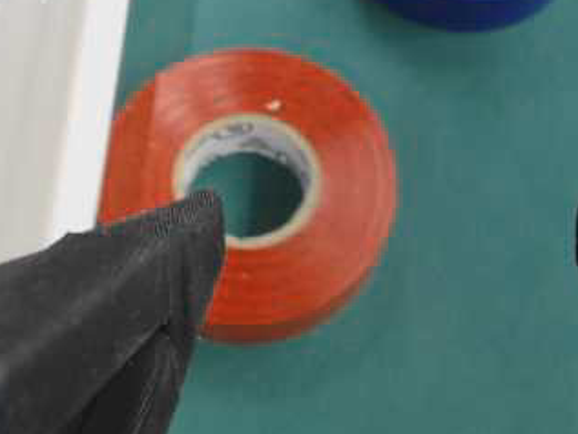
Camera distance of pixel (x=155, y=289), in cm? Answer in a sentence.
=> Measured from the camera, pixel (x=155, y=289) is 13.7 cm away.
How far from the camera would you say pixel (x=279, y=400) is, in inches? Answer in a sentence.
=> Looking through the camera, pixel (x=279, y=400) is about 11.4 in away.
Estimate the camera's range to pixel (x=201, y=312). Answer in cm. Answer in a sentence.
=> From where the picture was taken, pixel (x=201, y=312) is about 15.9 cm away.
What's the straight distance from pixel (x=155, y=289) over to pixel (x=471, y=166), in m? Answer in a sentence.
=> The distance of pixel (x=155, y=289) from pixel (x=471, y=166) is about 0.192 m.
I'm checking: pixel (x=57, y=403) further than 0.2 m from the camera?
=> no
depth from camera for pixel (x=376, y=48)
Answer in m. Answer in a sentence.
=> The distance between the lens and pixel (x=376, y=48) is 0.327 m.
